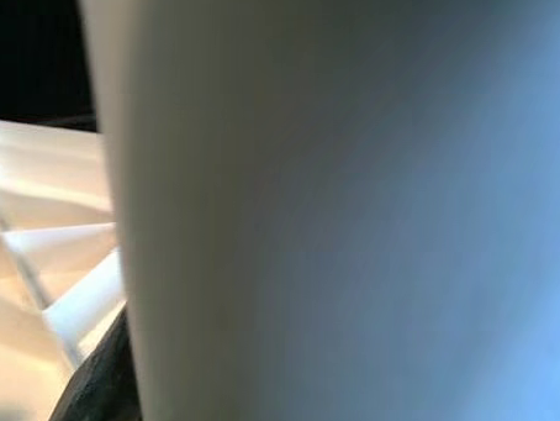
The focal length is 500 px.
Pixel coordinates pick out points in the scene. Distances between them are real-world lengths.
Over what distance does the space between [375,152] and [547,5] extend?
1.9 cm

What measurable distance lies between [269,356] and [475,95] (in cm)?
3.3

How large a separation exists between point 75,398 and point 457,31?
0.06 m

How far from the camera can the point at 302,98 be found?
46 millimetres

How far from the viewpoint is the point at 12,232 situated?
296 mm

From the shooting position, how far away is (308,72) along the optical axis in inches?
1.77

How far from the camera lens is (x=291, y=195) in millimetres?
48

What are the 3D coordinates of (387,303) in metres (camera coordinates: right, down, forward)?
(0.011, 0.009, 0.051)

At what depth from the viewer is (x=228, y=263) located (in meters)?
0.05

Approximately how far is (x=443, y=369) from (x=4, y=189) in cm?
39.3

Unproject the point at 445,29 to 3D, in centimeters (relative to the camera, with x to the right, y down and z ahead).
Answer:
(1.4, -1.6, 4.4)

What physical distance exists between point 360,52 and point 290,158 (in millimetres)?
11

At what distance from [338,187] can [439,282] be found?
0.047ft

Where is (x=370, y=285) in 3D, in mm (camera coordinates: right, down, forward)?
(9, 8, 50)

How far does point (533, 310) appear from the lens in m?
0.06

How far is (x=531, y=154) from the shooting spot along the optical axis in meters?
0.05

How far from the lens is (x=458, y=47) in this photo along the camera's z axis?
0.04 metres

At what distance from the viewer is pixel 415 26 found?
0.144 feet
